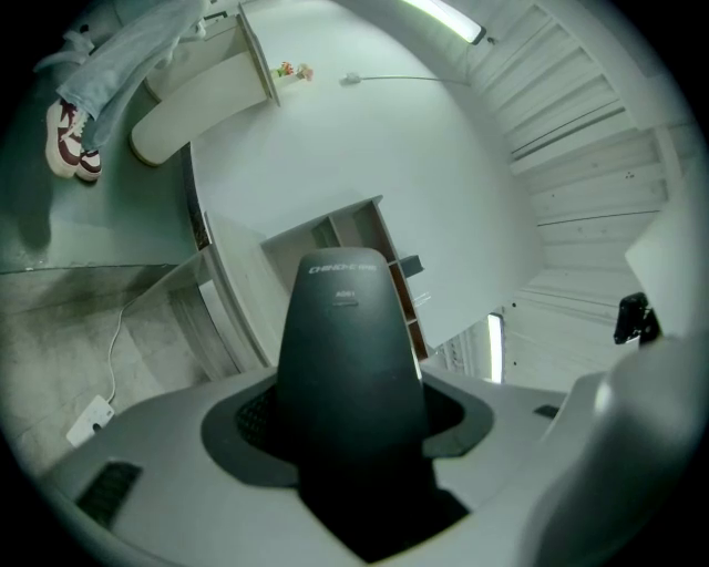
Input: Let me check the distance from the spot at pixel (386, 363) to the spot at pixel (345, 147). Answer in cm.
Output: 101 cm
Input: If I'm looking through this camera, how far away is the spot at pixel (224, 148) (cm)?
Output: 65 cm
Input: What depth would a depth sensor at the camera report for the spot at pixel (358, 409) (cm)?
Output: 7 cm
